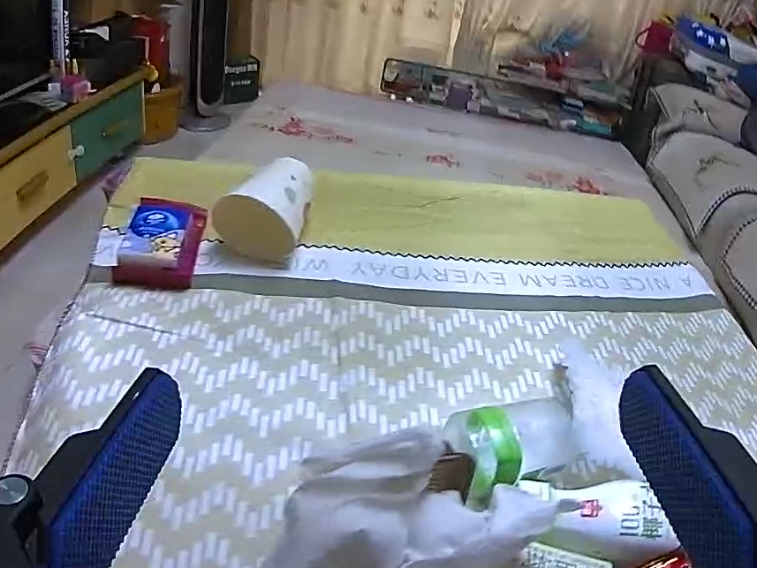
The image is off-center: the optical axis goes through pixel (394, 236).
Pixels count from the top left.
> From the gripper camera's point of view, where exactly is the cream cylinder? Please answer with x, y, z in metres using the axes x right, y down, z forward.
(-0.102, -0.014, 0.429)
